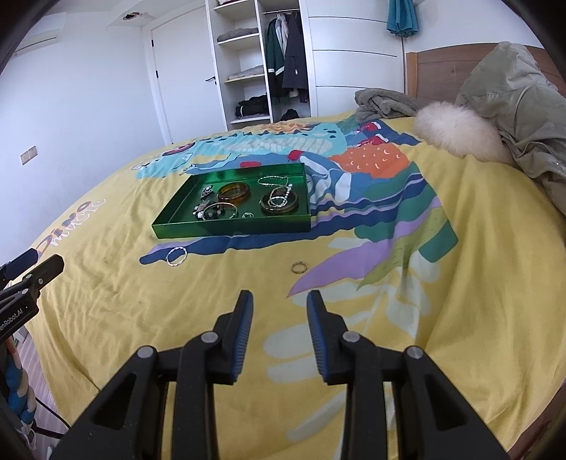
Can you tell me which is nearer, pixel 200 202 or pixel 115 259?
pixel 115 259

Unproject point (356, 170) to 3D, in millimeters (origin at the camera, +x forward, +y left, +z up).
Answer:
(474, -181, 160)

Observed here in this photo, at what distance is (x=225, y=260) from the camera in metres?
0.322

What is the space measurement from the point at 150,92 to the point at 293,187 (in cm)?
269.7

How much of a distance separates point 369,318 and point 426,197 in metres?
0.225

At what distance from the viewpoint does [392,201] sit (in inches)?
14.16

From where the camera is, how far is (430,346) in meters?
0.152

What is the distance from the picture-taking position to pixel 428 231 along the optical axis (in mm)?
246

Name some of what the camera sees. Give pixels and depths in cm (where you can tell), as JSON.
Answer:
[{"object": "green tray", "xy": [230, 228], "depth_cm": 36.3}, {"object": "cream fur cushion", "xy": [460, 136]}, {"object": "silver twisted bracelet", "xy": [176, 256]}, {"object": "olive jacket", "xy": [524, 117]}, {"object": "small gold ring", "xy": [298, 267]}]

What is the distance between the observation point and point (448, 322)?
0.493 ft

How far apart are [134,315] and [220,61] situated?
6.194 ft

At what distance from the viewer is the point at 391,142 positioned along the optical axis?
0.492 m

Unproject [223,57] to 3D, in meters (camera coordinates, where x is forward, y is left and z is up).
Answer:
(1.308, 0.479, 1.527)

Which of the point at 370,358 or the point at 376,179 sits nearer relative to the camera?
the point at 370,358

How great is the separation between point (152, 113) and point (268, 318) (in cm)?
285.4

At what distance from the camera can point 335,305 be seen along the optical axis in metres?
0.236

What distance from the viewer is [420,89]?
860 millimetres

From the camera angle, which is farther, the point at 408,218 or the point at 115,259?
the point at 115,259
